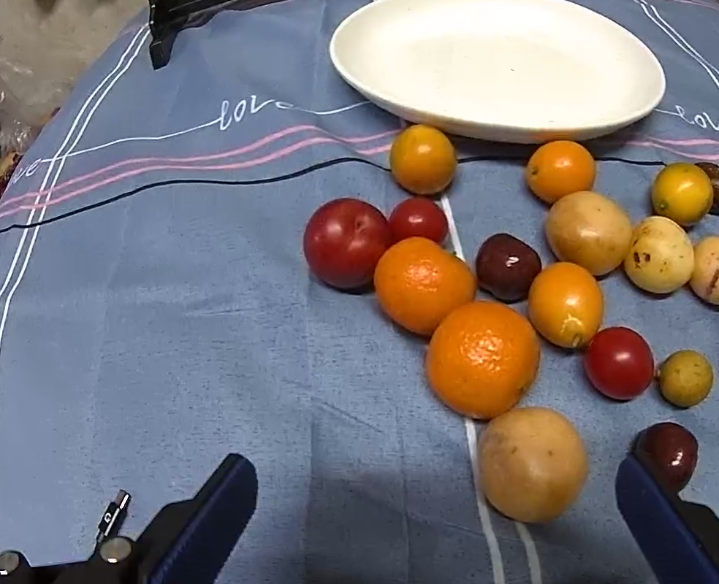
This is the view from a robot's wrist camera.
The camera sees the point at column 712, row 518 at a depth of 6.0 centimeters.
From the point at column 712, row 518 to the empty white plate located at column 497, row 60 it is 34.8 centimeters.
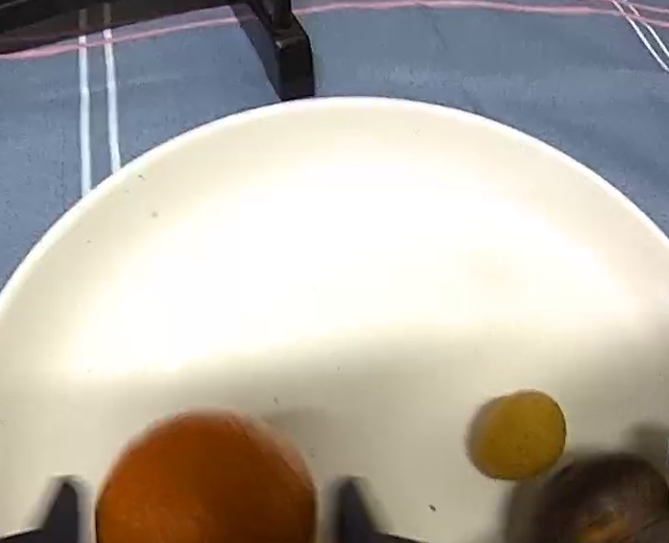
The camera sees the small yellow fruit located at column 517, row 435 at a depth of 15.9 centimeters.
From the small yellow fruit located at column 517, row 435 to the dark purple-brown fruit located at column 599, row 507 it is 3.2 centimeters.
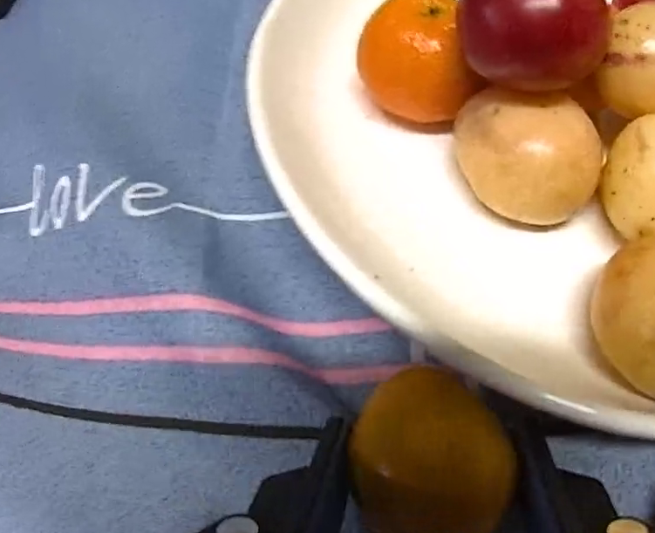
The camera sees the small round deep-orange citrus fruit located at column 431, row 465 at a depth of 9.5 centimeters.
From the white oval ceramic plate located at column 335, row 177 to the point at column 501, row 466 it is 9.0 centimeters.
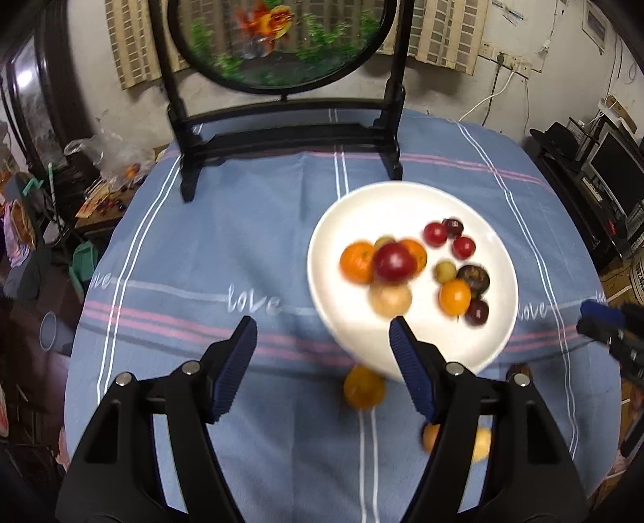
The camera sees the blue striped tablecloth located at column 242, row 241 at a depth of 29.5 centimeters.
From the big red plum located at column 393, row 262 to the white plate located at column 362, row 209 it is 11.8 centimeters.
